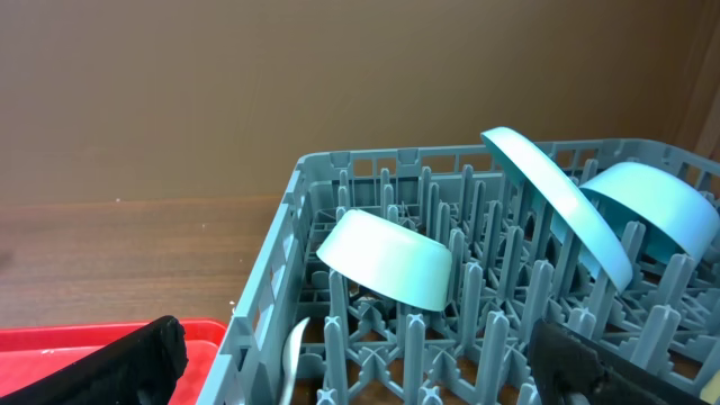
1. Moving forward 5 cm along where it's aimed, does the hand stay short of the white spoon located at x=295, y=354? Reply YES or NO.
YES.
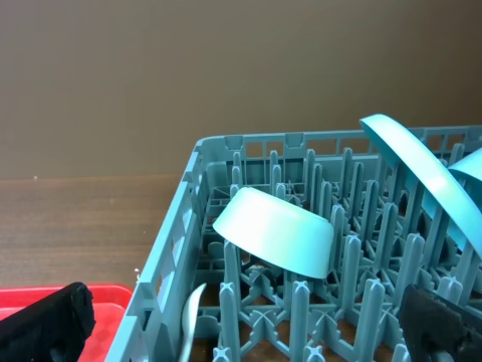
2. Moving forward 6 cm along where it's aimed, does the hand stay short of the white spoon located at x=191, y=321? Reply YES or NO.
YES.
